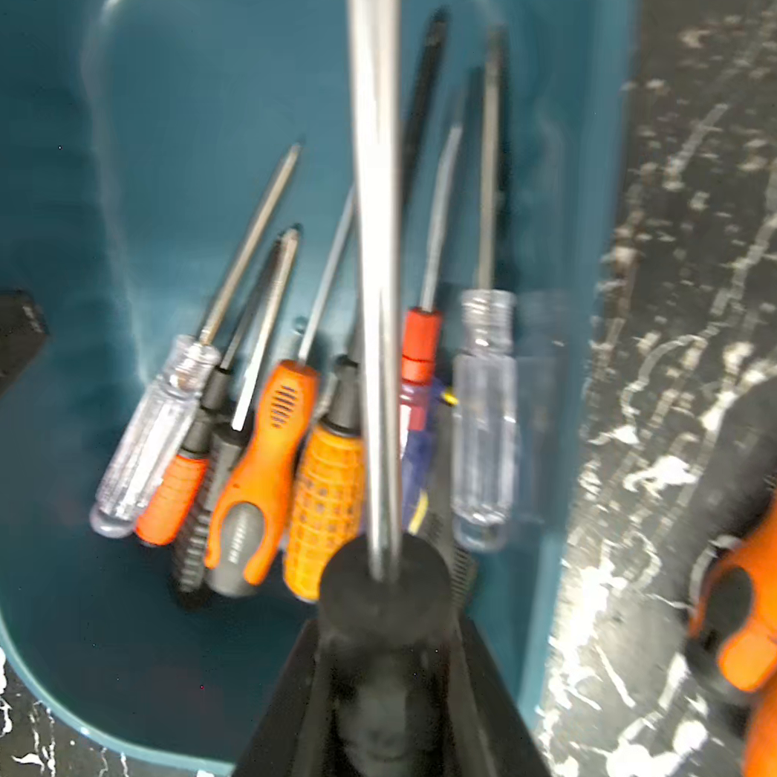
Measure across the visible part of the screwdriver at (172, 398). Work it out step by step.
Real span ≈ 15.2 cm
Opposite edges: (104, 535), (299, 144)
Span in the image = √((299 - 104)² + (535 - 144)²) = 437 px
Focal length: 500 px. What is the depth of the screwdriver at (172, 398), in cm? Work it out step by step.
Depth = focal length · real span / span in the image = 500 · 15.2 / 437 = 17.4 cm
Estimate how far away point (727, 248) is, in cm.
16.1
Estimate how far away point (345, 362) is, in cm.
17.8
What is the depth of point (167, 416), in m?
0.180
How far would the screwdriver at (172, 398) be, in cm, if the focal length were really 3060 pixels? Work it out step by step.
Depth = focal length · real span / span in the image = 3060 · 15.2 / 437 = 106.4 cm
